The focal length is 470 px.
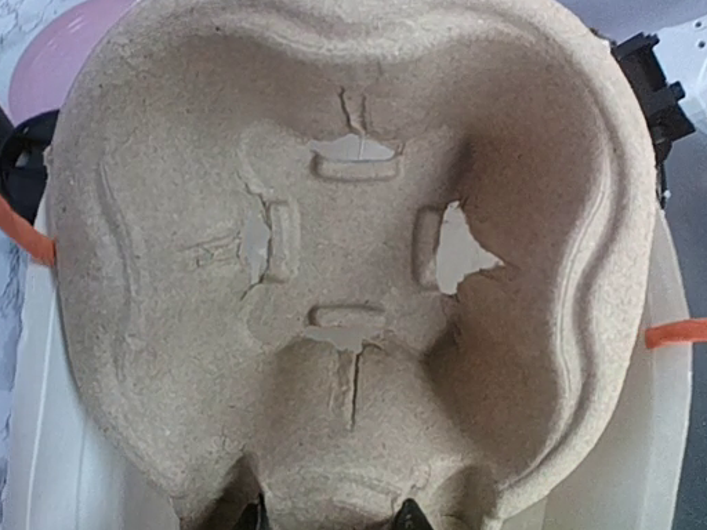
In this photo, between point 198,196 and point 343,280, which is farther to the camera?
point 343,280

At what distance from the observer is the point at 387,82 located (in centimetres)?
7.0

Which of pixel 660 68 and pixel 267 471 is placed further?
pixel 660 68

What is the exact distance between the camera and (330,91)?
0.073 m

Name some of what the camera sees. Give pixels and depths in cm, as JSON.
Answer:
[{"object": "pulp cup carrier", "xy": [347, 216], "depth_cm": 10.3}]

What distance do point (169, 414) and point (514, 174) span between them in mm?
81

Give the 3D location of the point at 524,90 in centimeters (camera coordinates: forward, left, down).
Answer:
(7.1, -2.9, -2.9)

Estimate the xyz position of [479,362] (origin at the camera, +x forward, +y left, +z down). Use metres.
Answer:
(0.097, -0.027, 0.021)

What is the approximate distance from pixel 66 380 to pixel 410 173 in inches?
3.21

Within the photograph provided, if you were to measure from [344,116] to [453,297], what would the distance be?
50 mm

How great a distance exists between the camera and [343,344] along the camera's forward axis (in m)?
0.111

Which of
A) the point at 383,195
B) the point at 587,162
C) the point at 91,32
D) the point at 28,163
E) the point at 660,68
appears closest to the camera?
the point at 587,162

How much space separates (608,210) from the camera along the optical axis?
6.8cm

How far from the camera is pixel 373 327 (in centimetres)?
11.1

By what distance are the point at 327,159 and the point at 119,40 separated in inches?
1.97

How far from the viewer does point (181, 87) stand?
0.070 meters

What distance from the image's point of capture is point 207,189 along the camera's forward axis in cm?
8.6

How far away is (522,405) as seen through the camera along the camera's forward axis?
8.3 cm
